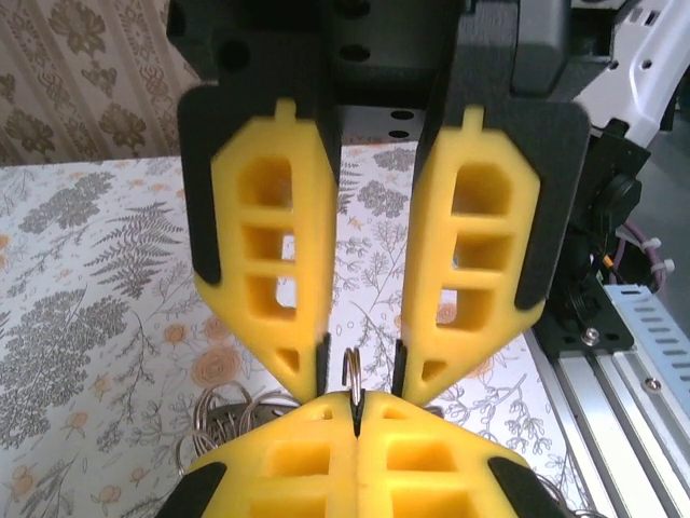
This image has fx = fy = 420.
Prompt: Say which is nearer to the lens: the spot at pixel [561, 56] or the spot at pixel [174, 391].
Response: Going with the spot at pixel [561, 56].

Prompt: What is the depth value of the spot at pixel [441, 448]? A rough figure will do.
Response: About 71 mm from the camera.

Prompt: Camera distance of the spot at pixel [166, 241]? A rough figure will do.
Response: 458 mm, roughly.

Prompt: Give the depth of the spot at pixel [66, 110] relative to the camera. A rough figure will do.
Response: Somewhere near 602 mm.

Prompt: How far off is the spot at pixel [652, 318] from whoever took this picture? A rough figure will do.
Response: The spot at pixel [652, 318] sits about 354 mm away.

Prompt: From the camera, how far is the spot at pixel [152, 182]? A rough figure will do.
Response: It's 545 mm away.

